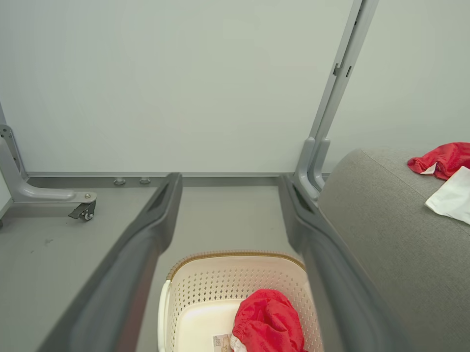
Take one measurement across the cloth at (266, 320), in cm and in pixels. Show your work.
Actual span: about 12.7 cm
Edge pixels: (235, 320), (299, 320)
Span in pixels = 299 - 235 = 64 px
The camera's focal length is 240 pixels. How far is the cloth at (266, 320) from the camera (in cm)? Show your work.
Distance from the camera = focal length * actual span / span in pixels = 240 * 12.7 / 64 = 47.6 cm
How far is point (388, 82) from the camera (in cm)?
83.4
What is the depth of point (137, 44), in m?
0.621
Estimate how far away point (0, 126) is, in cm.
64.4
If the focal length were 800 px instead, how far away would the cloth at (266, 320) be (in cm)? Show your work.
Distance from the camera = focal length * actual span / span in pixels = 800 * 12.7 / 64 = 158.8 cm
